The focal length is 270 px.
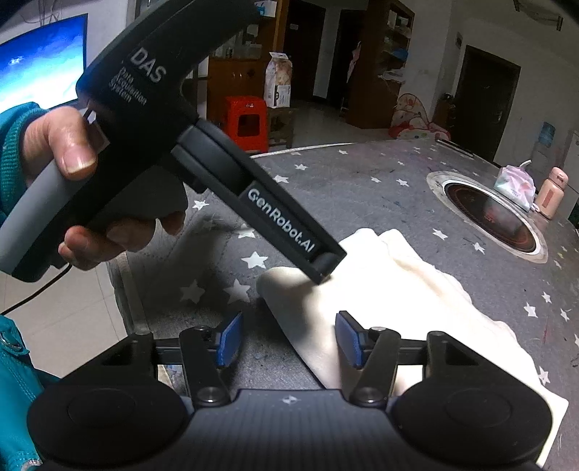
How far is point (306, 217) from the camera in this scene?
4.13 inches

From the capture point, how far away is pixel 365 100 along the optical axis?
3282 mm

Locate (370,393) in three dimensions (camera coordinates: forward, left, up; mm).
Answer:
(56, -20, -34)

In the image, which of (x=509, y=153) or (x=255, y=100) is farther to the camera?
(x=509, y=153)

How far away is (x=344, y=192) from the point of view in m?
0.368

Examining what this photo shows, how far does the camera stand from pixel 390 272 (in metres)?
0.223

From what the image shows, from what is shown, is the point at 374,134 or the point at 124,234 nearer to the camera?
the point at 124,234

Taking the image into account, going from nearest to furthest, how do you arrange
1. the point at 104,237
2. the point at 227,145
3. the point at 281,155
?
the point at 227,145, the point at 104,237, the point at 281,155

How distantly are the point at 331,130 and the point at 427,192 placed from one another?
3093 mm

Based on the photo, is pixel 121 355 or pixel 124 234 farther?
pixel 124 234

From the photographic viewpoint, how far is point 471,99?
3.187 meters

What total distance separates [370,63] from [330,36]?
1405 millimetres

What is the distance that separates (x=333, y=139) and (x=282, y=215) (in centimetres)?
302.7

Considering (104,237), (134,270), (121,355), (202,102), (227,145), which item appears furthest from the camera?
(202,102)

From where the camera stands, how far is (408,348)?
3.42 inches

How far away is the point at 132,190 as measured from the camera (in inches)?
4.71

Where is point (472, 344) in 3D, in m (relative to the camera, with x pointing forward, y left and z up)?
(0.167, -0.145, -0.073)

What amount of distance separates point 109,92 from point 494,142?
5.007 metres

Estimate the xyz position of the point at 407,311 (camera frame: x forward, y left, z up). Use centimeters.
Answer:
(19.0, -9.1, -4.6)

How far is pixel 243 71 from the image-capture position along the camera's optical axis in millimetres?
1826

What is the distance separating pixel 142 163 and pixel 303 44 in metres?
5.025

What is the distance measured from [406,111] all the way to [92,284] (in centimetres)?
434.4

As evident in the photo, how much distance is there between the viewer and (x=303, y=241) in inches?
4.26
